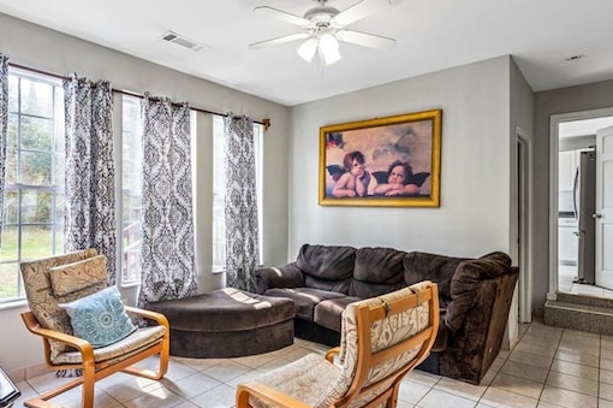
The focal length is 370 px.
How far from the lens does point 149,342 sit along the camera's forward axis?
103 inches

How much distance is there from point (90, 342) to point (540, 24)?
3.99 meters

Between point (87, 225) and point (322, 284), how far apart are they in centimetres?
247

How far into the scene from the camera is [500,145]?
3.48 m

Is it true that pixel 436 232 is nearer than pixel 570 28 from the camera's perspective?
No

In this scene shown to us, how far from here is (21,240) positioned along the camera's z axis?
2889 mm

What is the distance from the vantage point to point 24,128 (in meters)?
2.93

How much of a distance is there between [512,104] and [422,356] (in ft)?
9.21

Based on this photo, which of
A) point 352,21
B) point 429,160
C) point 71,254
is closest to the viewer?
point 352,21

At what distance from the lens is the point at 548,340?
12.5 ft

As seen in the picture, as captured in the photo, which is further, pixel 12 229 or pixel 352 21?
pixel 12 229

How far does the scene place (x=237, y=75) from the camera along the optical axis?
403cm

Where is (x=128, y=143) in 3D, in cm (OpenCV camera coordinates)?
(-171, -57, 357)

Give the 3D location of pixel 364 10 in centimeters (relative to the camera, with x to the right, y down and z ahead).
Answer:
(34, -112, 222)

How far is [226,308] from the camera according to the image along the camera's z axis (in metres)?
3.29

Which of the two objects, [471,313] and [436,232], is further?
[436,232]

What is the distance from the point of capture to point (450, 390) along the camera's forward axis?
2.71 metres

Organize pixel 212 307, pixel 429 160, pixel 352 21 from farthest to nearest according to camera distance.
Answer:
pixel 429 160 > pixel 212 307 > pixel 352 21

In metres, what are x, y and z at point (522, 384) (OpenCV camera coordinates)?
(1.64, 1.38, 2.81)

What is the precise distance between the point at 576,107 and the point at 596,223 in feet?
5.44

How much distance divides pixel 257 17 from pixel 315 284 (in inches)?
111

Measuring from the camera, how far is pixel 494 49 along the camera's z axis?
3369mm

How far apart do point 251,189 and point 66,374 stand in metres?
2.58
